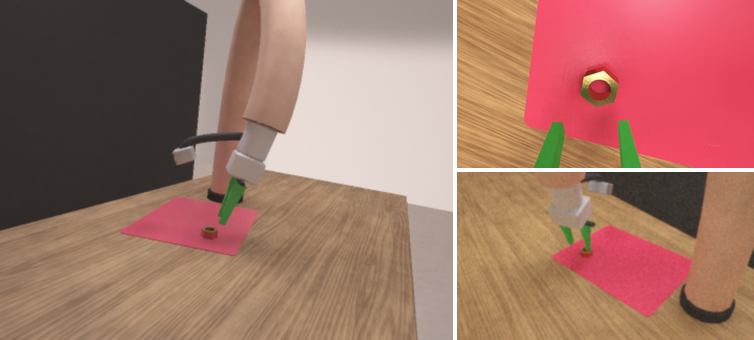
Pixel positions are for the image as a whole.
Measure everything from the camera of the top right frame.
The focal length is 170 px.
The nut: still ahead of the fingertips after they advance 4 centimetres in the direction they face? no
